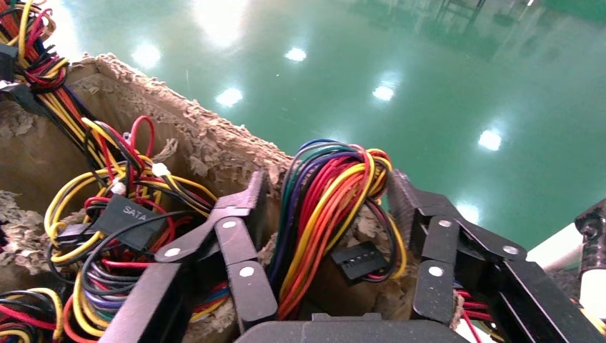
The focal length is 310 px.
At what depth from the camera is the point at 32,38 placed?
0.17 m

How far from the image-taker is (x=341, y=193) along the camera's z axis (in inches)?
5.72

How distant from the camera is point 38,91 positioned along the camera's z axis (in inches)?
6.96

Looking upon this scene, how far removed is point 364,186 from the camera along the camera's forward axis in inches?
5.87

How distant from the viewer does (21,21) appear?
0.542 feet

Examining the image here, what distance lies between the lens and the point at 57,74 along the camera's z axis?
0.18 meters

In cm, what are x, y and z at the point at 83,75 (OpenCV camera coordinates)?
(-14.6, -6.6, 20.4)

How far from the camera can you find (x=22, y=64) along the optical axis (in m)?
0.17

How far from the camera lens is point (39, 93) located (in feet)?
0.58

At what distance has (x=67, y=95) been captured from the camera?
18.6 centimetres
